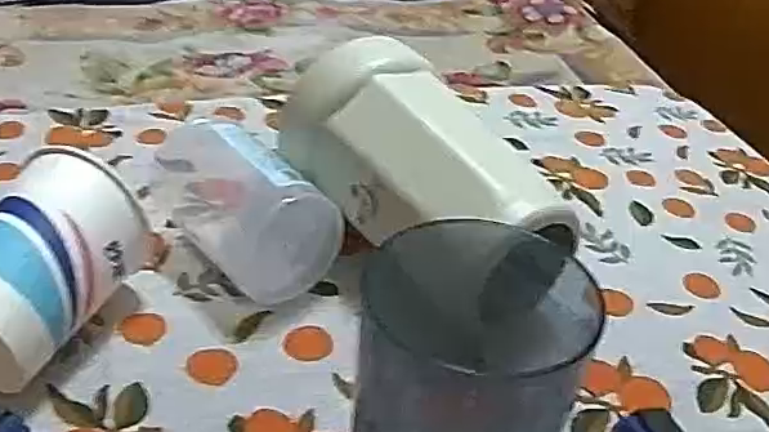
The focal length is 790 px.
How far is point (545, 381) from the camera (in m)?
0.184
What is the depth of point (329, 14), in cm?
144.6
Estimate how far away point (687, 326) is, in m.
0.344
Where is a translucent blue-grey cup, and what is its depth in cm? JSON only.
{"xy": [477, 319], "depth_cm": 19.7}
